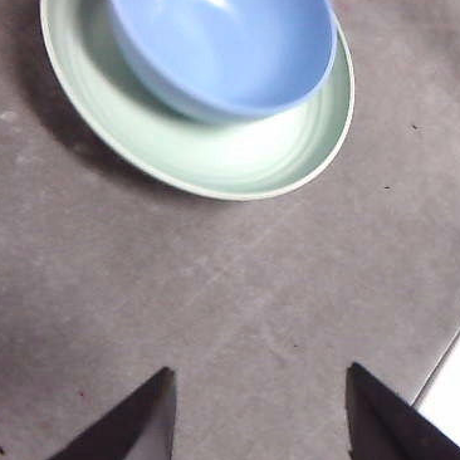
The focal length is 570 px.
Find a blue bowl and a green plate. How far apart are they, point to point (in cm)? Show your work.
Blue bowl: pixel (224, 25), depth: about 41.5 cm
Green plate: pixel (258, 160), depth: about 40.2 cm
Offset in the image plane: about 10.2 cm
Depth offset = 41.5 - 40.2 = 1.3 cm
Straight-line distance = sqrt(offset in the image plane^2 + depth offset^2) = sqrt(10.2^2 + 1.3^2) = 10.3 cm
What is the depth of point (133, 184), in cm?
35.5
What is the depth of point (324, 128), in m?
0.425
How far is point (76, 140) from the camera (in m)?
0.352
